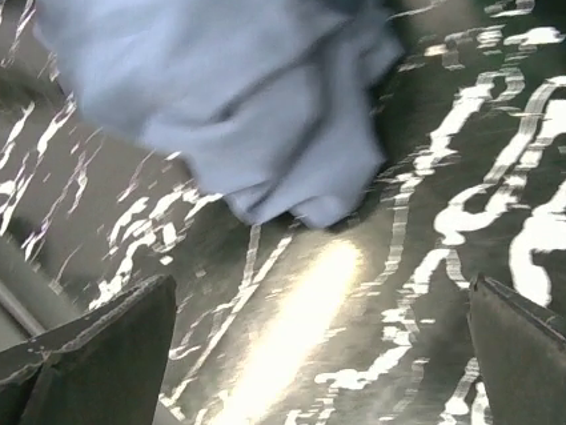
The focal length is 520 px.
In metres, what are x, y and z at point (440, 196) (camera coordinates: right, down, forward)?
(0.083, -0.008, 0.270)

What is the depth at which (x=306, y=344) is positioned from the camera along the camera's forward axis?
28.0 cm

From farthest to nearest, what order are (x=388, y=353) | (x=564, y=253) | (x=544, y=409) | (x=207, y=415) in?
(x=207, y=415)
(x=388, y=353)
(x=564, y=253)
(x=544, y=409)

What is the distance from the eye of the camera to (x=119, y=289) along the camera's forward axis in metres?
0.338

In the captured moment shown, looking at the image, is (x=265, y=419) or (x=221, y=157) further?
(x=265, y=419)

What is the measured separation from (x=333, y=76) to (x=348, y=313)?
0.122 metres

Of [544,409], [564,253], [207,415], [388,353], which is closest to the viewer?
[544,409]

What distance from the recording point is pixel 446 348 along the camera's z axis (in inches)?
9.86

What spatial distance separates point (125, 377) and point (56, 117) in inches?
13.00

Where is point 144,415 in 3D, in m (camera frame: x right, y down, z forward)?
(-0.033, 0.049, 0.127)

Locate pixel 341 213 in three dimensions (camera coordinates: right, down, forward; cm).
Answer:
(3.2, 0.1, 27.8)

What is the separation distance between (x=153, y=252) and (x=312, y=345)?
0.397 feet

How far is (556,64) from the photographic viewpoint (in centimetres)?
26.2

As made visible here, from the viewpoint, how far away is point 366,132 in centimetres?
26.0

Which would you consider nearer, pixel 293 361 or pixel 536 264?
pixel 536 264

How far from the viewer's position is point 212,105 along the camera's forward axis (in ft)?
0.747

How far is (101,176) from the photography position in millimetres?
367

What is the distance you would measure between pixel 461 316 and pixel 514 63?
0.138m

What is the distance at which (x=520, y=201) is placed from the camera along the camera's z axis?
0.253 metres

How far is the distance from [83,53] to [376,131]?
15.4cm

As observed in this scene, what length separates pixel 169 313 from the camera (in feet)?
0.492

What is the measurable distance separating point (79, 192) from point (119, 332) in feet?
0.928

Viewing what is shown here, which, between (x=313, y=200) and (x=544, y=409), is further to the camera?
(x=313, y=200)
